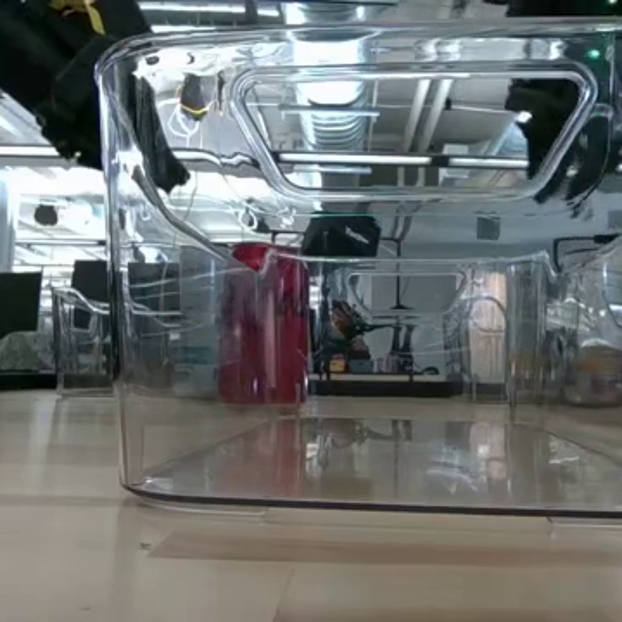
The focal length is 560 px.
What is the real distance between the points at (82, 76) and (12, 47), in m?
0.082
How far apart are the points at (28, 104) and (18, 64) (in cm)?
2.7
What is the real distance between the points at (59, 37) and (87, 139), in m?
0.086
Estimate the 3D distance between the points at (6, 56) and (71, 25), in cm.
4.9
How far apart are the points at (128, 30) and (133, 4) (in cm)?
1.9
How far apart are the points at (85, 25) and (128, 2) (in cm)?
3.6
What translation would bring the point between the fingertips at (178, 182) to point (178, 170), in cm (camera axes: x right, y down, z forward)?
0.9, -0.2, -3.0
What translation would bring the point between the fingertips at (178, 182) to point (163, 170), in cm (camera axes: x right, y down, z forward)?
0.0, 0.0, -3.7
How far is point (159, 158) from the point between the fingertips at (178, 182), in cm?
4.2
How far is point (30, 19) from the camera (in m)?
0.378
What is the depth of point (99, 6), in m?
0.395
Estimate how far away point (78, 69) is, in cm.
33.3
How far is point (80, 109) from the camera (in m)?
0.335
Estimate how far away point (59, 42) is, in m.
0.388
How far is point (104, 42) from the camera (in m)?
0.338
